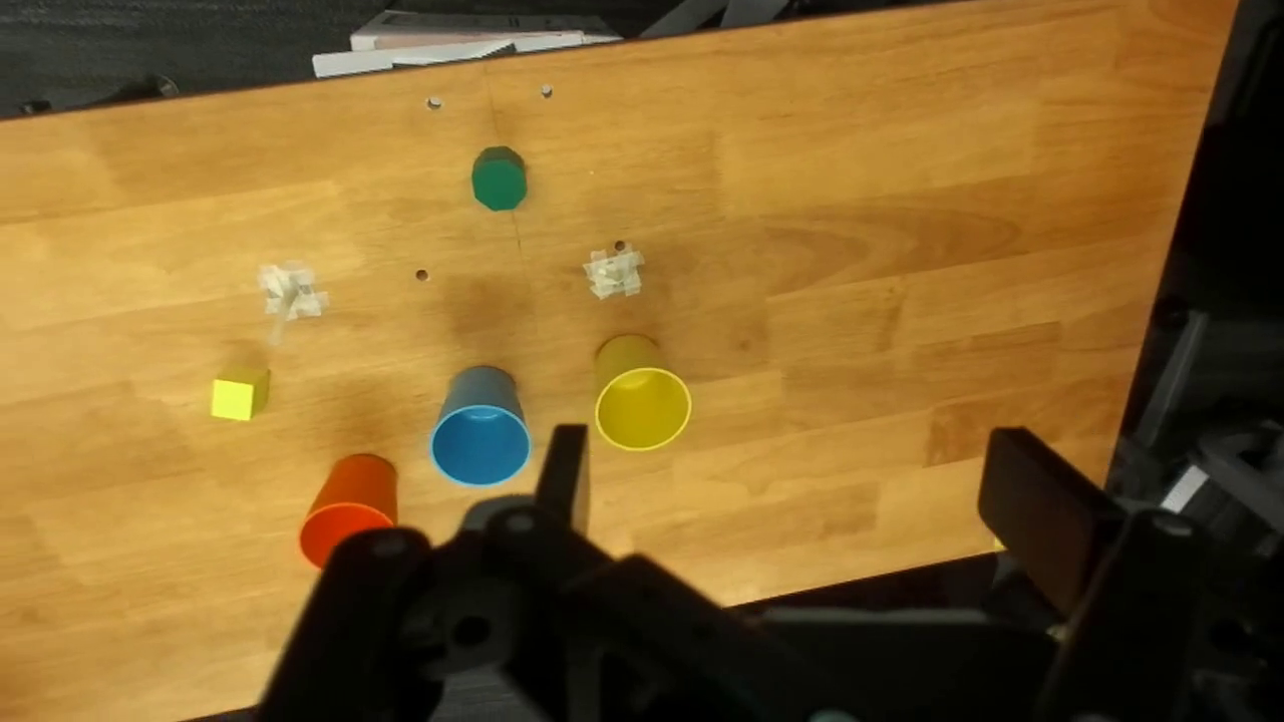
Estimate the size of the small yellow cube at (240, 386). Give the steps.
True span ≈ 4.1 cm
Endpoints: (237, 419), (242, 368)
Span in pixels = √((242 - 237)² + (419 - 368)²) = 51 px
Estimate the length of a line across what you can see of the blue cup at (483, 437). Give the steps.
True span ≈ 9.7 cm
Endpoints: (466, 485), (507, 374)
Span in pixels = √((507 - 466)² + (485 - 374)²) = 118 px
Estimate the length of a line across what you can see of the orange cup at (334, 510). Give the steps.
True span ≈ 8.9 cm
Endpoints: (299, 532), (395, 475)
Span in pixels = √((395 - 299)² + (532 - 475)²) = 112 px
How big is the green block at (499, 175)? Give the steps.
True span ≈ 4.6 cm
Endpoints: (499, 146), (499, 210)
Span in pixels = 210 - 146 = 64 px
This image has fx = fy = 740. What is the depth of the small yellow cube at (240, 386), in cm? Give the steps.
Depth = focal length · true span / span in pixels = 740 · 4.1 / 51 = 59.5 cm
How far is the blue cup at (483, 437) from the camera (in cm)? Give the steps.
Depth = focal length · true span / span in pixels = 740 · 9.7 / 118 = 60.8 cm
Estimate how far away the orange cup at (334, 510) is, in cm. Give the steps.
Depth = focal length · true span / span in pixels = 740 · 8.9 / 112 = 58.8 cm
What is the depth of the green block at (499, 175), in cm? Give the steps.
Depth = focal length · true span / span in pixels = 740 · 4.6 / 64 = 53.2 cm
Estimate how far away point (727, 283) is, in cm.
63.5
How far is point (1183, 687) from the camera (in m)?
0.074
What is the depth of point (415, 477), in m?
0.676
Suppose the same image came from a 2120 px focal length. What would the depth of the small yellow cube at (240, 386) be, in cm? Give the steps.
Depth = focal length · true span / span in pixels = 2120 · 4.1 / 51 = 170.4 cm
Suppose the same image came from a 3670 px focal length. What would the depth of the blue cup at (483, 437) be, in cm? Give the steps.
Depth = focal length · true span / span in pixels = 3670 · 9.7 / 118 = 301.7 cm
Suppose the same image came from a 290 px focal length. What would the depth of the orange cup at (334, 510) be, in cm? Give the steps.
Depth = focal length · true span / span in pixels = 290 · 8.9 / 112 = 23.0 cm
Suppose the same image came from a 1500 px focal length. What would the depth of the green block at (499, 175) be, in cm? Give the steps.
Depth = focal length · true span / span in pixels = 1500 · 4.6 / 64 = 107.8 cm
